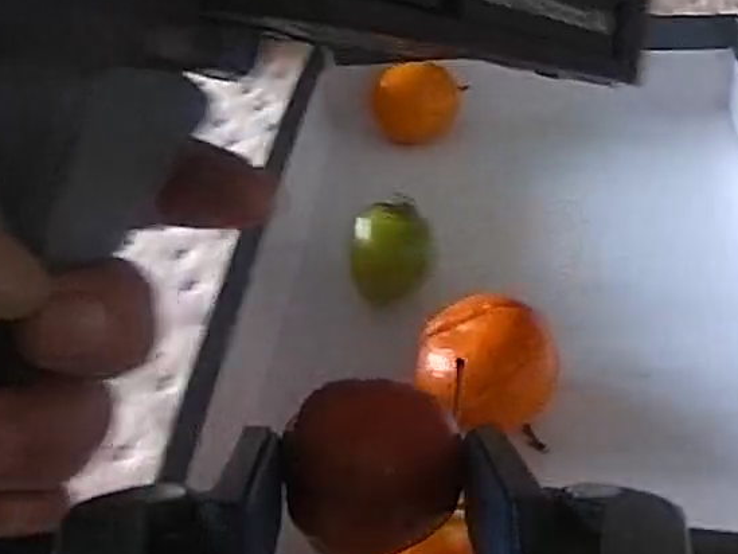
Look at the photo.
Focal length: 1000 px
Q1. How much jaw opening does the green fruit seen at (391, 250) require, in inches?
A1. Probably around 1.1 inches.

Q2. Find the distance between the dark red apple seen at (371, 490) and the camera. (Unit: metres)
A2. It's roughly 0.122 metres from the lens.

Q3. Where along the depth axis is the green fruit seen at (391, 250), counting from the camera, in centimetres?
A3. Close to 31.3 centimetres.

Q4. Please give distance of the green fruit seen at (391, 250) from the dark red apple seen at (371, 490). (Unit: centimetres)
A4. My estimate is 19.3 centimetres.

